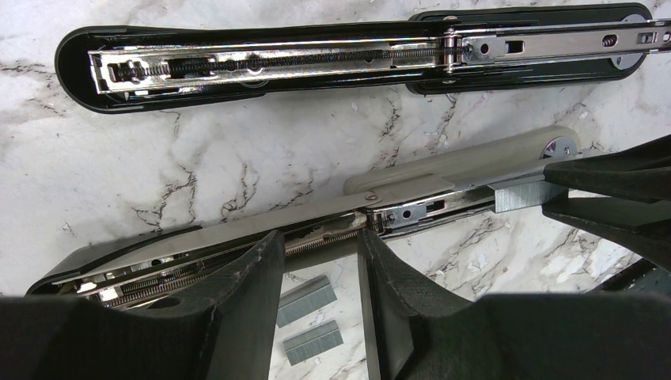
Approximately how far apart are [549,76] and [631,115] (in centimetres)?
9.1

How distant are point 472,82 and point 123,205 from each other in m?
0.174

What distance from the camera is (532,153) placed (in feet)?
0.645

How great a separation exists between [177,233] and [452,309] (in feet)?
0.436

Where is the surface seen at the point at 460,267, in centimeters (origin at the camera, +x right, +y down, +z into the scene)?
(7.9, 4.8, 22.3)

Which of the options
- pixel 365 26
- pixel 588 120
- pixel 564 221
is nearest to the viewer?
pixel 365 26

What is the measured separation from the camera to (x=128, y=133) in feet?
0.464

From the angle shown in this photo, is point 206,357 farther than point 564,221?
No

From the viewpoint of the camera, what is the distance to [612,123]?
222mm

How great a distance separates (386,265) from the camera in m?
0.100

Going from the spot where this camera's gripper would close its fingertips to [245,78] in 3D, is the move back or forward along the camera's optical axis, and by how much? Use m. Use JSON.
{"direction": "back", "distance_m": 0.025}

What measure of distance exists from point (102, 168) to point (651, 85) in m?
0.319

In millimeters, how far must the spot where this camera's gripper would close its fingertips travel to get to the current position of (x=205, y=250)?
48

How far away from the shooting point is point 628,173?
12.1 cm

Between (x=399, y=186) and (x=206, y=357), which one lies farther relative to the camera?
(x=399, y=186)

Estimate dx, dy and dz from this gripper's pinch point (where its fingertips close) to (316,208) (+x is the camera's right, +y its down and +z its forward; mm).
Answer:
(-3, -12, 10)

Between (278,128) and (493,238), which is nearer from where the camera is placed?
(278,128)

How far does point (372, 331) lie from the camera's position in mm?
100

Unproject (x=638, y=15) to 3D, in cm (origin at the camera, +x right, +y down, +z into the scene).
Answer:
(16.6, -9.9, 18.9)

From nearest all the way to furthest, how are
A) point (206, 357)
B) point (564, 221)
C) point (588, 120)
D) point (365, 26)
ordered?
point (206, 357)
point (365, 26)
point (564, 221)
point (588, 120)

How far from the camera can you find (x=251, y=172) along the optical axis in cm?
16.2

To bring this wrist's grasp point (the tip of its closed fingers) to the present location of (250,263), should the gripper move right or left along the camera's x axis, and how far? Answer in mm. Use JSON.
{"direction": "left", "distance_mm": 19}

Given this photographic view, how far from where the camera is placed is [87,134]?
137 millimetres

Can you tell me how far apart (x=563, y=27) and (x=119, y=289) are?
0.725 ft

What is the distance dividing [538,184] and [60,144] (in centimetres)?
20.8

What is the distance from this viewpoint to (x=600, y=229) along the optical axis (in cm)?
13.7

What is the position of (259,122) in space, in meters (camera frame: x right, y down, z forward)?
(-0.036, -0.033, 0.156)
